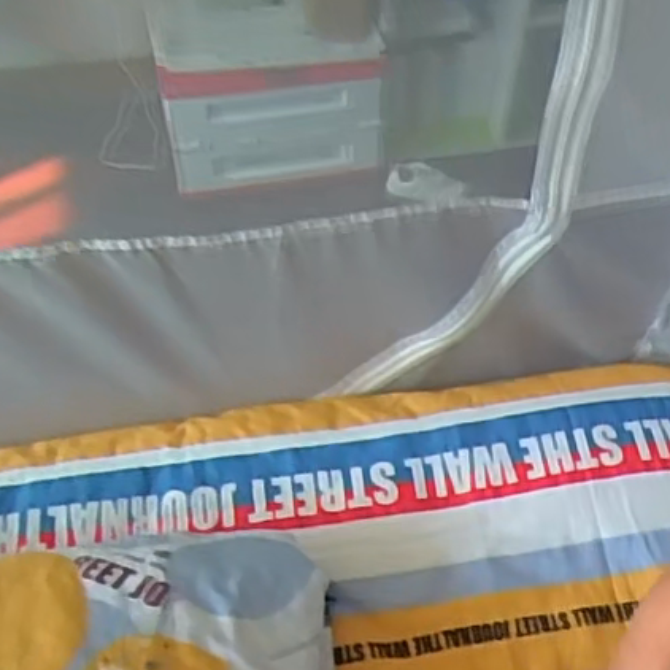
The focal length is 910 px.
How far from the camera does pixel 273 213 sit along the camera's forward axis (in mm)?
1671

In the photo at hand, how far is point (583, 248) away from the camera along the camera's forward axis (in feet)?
2.340

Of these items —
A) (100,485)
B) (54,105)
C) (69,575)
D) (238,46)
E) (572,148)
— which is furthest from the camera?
(54,105)

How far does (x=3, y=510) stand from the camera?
0.708 meters

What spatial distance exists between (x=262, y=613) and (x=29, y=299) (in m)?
0.269

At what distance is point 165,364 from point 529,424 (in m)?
0.297

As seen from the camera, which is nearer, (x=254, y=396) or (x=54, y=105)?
(x=254, y=396)

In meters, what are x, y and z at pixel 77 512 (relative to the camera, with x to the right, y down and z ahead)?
(-0.195, 0.134, 0.707)

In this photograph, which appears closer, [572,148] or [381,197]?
[572,148]

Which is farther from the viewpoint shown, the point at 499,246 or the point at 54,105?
the point at 54,105

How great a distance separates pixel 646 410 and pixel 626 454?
0.049 metres

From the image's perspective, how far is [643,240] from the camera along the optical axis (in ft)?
2.353

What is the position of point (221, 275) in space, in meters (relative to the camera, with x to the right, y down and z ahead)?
(-0.081, -0.043, 0.658)

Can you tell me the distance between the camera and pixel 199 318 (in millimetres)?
688

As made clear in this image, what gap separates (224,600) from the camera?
0.560 metres

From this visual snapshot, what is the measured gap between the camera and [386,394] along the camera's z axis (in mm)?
790

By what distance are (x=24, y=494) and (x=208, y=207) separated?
1000mm

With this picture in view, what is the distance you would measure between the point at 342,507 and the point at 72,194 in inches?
43.25

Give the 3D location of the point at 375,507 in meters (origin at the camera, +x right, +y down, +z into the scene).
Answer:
(0.032, 0.133, 0.704)

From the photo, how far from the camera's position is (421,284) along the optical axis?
2.328ft

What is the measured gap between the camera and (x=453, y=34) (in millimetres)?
1581

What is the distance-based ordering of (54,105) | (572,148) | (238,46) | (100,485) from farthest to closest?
(54,105)
(238,46)
(100,485)
(572,148)

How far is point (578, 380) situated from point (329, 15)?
875 millimetres
